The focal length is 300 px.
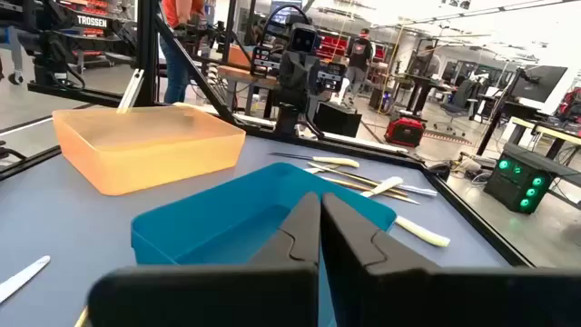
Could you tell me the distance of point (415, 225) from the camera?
472 mm

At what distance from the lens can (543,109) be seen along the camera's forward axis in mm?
3156

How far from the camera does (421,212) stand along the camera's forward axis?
0.549m

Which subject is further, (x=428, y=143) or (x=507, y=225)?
(x=428, y=143)

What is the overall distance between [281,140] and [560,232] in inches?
132.01

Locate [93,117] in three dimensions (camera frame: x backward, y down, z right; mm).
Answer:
(-496, -75, -331)

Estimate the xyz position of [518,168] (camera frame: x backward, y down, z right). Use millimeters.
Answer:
(-3089, 68, 2421)

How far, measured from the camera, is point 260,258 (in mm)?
62

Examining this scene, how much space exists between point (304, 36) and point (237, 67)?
1.661 m

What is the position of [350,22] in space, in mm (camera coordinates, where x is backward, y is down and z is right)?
(-4439, -2102, 930)

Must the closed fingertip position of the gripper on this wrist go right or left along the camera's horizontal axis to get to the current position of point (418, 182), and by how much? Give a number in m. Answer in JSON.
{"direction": "right", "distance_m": 0.293}

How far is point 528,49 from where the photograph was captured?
402.6cm

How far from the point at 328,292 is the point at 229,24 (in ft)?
7.079

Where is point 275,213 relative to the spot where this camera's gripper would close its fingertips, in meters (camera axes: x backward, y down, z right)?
(-0.328, 0.056, -0.031)

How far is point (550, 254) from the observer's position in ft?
7.637

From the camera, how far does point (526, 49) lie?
4.035 metres

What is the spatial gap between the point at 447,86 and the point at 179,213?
484.8 cm

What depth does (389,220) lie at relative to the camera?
37.7 cm

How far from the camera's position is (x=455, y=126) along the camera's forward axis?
4.438 metres

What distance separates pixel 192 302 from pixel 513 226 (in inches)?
134.63

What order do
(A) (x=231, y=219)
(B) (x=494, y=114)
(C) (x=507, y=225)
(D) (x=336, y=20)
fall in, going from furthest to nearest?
(D) (x=336, y=20), (B) (x=494, y=114), (C) (x=507, y=225), (A) (x=231, y=219)

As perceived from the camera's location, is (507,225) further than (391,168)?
Yes

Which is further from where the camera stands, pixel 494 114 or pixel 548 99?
pixel 494 114

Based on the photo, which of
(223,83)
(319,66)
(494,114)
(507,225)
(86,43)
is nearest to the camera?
(319,66)

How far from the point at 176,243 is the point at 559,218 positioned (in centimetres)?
410.4

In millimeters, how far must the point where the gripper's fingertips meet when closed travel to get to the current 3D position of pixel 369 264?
49

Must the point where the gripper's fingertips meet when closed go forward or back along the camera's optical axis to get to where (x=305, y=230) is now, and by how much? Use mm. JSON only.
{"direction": "back", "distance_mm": 34}
